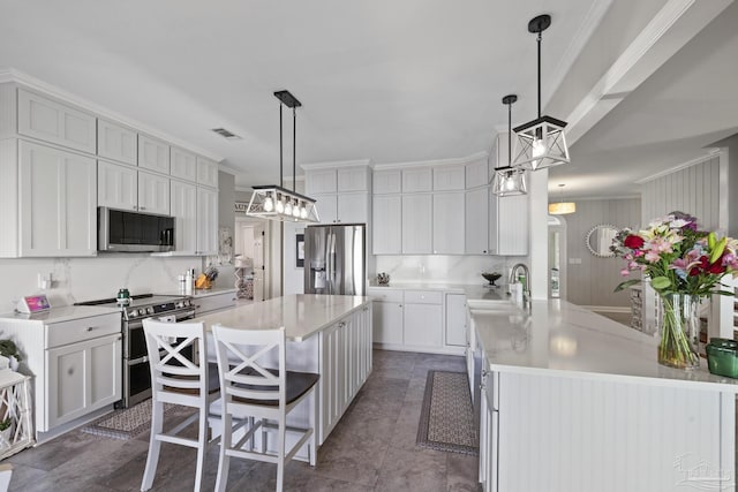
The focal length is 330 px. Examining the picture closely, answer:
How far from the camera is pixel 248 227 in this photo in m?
7.58

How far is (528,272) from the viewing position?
3.15 m

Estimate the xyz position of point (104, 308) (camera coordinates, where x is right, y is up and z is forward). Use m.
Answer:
(-2.30, -0.54, 2.84)

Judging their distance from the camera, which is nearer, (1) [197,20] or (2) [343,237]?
(1) [197,20]

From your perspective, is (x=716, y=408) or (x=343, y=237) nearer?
(x=716, y=408)

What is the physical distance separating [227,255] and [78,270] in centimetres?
204

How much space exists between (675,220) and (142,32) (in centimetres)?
285

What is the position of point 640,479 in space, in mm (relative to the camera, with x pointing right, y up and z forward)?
(1034, -891, 1243)

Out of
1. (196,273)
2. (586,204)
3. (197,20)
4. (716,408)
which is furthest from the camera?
(586,204)

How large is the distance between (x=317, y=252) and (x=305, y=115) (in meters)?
2.14

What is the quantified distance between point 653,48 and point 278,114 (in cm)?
270

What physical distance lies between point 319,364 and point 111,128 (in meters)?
3.01

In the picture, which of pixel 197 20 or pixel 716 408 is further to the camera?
pixel 197 20

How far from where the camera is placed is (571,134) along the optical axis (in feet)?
7.77

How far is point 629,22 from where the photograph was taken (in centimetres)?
146

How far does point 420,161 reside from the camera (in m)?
4.73

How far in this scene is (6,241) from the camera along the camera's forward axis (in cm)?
245

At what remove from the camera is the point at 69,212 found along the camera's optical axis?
9.15ft

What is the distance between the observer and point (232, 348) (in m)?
1.72

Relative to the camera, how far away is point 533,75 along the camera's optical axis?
236 cm

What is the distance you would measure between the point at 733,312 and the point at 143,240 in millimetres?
6118

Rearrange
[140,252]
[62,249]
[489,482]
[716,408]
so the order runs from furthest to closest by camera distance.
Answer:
1. [140,252]
2. [62,249]
3. [489,482]
4. [716,408]

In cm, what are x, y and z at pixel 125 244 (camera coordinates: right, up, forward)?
(-240, 1, 321)
